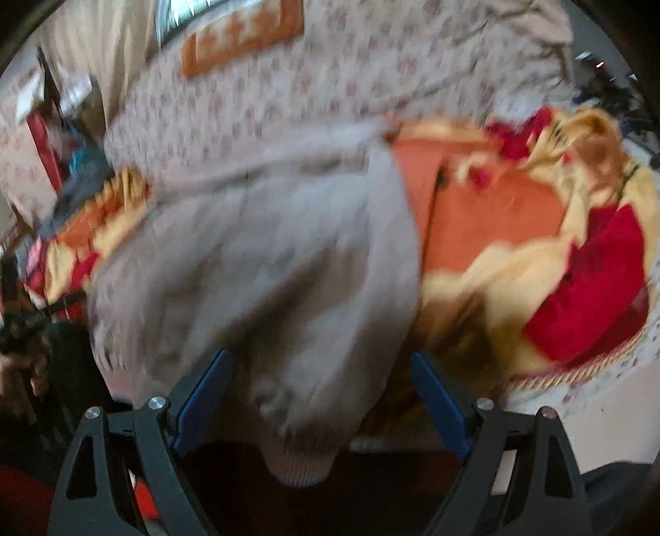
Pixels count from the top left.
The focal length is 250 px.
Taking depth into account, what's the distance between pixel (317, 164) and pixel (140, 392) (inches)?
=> 11.9 in
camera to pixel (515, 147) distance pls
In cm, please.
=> 23.3 cm
